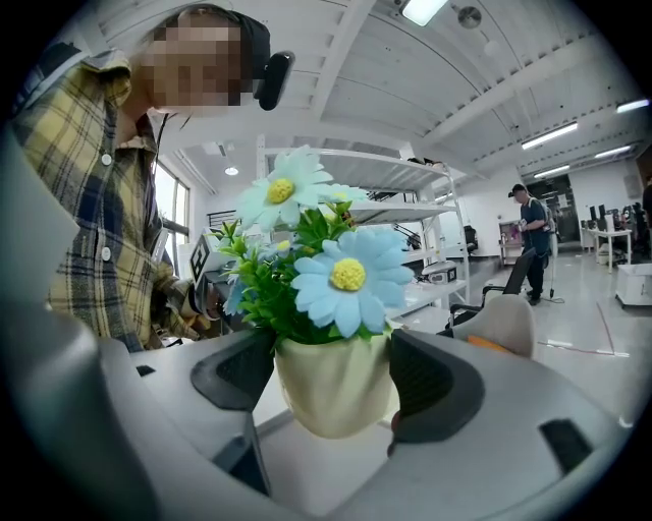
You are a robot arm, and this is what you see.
Q1. Estimate the camera's range to the spot at [302, 356]. Report lengths in inches. Digits only.
A1. 2.6

Q2. Find the depth of the spot at [318, 353]. Report lengths in inches. Digits only.
A2. 2.6

Q3. Estimate how far from the lens the spot at [329, 166] is. Report lengths in inches. Digits only.
A3. 36.0

